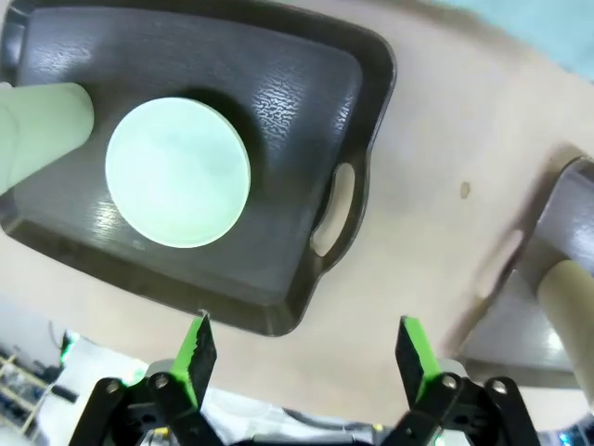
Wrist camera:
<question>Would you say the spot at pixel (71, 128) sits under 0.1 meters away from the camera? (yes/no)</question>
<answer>No</answer>
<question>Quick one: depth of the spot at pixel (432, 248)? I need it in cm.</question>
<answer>30.0 centimeters</answer>
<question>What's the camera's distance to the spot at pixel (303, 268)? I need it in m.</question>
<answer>0.309 meters</answer>
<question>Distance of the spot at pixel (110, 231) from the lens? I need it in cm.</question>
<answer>31.3 centimeters</answer>
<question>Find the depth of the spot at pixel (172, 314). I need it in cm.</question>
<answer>36.2 centimeters</answer>
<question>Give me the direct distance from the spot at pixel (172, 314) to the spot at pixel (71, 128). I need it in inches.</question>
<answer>9.1 inches</answer>
